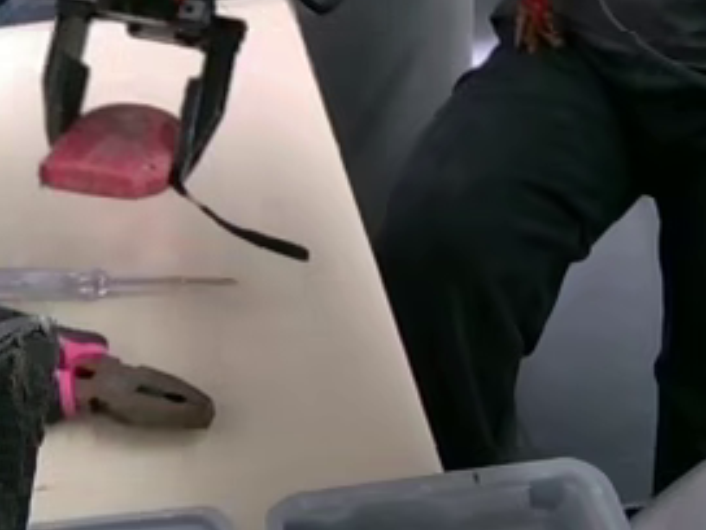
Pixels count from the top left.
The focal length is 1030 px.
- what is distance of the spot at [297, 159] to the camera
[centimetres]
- I'd say 54.4 centimetres.
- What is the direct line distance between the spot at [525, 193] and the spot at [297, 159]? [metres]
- The distance is about 0.398 metres.
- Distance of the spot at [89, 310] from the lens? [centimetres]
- The depth is 46.0 centimetres.
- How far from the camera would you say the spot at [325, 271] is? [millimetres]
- About 469 millimetres from the camera.
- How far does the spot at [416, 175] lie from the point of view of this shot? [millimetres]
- About 916 millimetres from the camera.
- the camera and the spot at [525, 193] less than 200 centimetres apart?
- Yes.
